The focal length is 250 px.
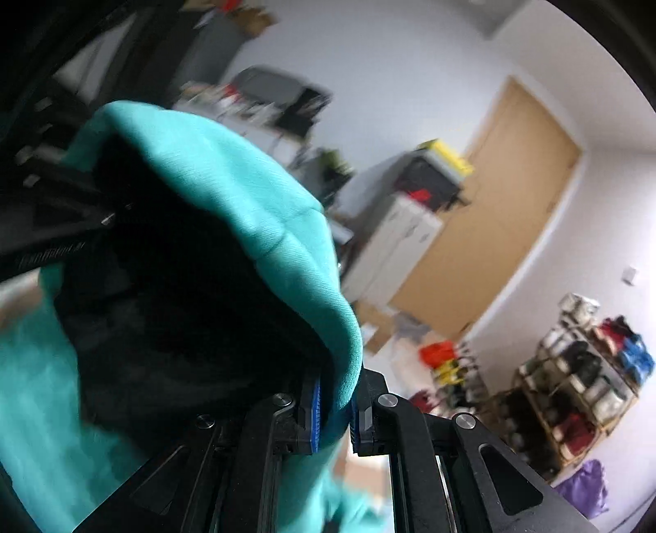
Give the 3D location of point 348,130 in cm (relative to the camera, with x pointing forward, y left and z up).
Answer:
(139.3, -8.1, 96.8)

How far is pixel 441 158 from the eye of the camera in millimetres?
1060

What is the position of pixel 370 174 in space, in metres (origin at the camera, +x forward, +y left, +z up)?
(1.499, -0.223, 0.700)

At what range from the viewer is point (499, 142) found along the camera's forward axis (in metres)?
1.270

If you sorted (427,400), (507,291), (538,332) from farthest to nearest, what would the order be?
(507,291)
(538,332)
(427,400)

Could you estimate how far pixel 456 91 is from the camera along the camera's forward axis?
46.06 inches

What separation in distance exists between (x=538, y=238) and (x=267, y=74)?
2306mm

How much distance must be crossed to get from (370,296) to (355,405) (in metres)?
1.226

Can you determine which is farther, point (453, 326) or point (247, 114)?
point (453, 326)

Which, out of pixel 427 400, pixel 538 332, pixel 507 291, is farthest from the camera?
pixel 507 291

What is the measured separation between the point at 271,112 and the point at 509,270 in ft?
6.491

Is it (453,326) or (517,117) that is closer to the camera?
(517,117)

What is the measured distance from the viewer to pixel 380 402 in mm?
76

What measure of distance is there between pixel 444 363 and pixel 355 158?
4.520 ft

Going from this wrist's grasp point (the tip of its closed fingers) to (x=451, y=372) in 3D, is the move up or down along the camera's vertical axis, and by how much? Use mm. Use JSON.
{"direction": "down", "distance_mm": 471}

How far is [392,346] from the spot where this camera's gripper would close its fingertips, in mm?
1358

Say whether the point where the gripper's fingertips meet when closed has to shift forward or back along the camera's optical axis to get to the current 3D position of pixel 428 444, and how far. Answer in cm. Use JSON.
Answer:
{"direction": "back", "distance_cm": 7.4}

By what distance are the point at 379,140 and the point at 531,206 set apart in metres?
1.230

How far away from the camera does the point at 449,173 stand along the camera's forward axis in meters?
1.095

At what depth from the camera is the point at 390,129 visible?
4.462 feet

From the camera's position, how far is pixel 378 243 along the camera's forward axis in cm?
117.5

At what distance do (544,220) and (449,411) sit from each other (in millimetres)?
1591

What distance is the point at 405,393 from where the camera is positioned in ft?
3.619

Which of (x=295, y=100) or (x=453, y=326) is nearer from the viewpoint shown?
(x=295, y=100)

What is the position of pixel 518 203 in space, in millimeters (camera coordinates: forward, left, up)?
(1419, -1335, 585)

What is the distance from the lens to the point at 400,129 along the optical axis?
4.439 ft

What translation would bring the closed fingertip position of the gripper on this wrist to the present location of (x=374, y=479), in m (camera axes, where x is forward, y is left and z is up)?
(0.133, -0.051, -0.226)
